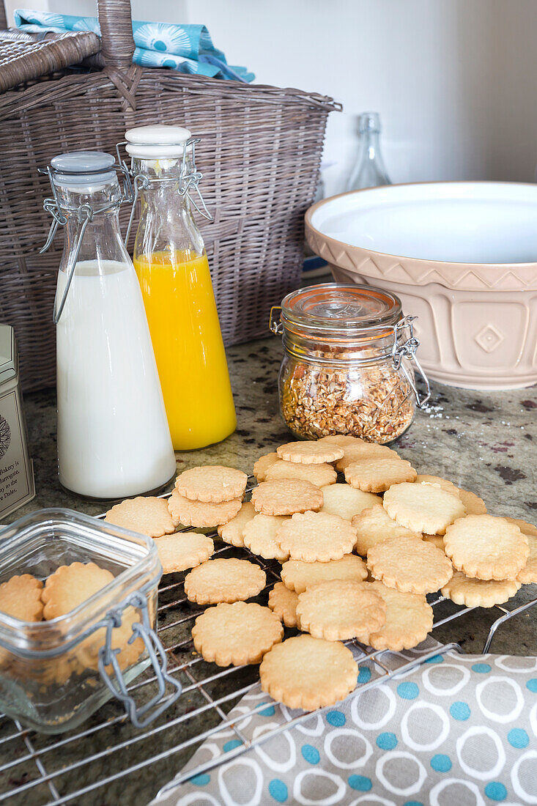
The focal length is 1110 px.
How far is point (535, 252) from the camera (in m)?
1.089
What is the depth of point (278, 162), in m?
1.077
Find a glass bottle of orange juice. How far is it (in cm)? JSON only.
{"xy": [178, 288], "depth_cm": 89.0}
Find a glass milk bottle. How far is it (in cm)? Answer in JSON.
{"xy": [102, 343], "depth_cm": 83.4}
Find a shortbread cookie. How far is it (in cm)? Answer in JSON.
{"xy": [308, 672], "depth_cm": 68.5}
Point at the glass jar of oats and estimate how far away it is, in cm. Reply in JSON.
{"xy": [347, 362], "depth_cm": 89.6}
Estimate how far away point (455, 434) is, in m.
0.980
